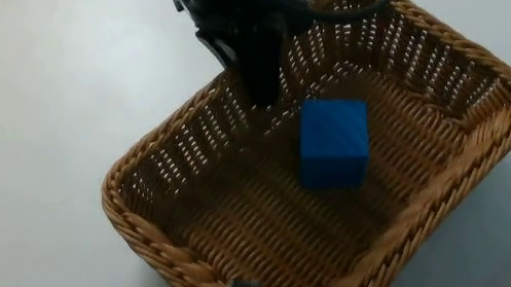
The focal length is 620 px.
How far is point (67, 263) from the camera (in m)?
0.490
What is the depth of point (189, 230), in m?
0.494
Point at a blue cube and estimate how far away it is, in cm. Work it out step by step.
Position in the image: (333, 123)
Endpoints: (334, 100), (334, 187)
Size in the image = 187 - 100 = 87 px
Actual size ≈ 7.1 cm
Depth = focal length * actual size / size in the image = 620 * 7.1 / 87 = 50.6 cm
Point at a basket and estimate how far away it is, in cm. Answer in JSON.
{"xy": [206, 200], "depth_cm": 50.7}
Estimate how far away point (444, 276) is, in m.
0.478
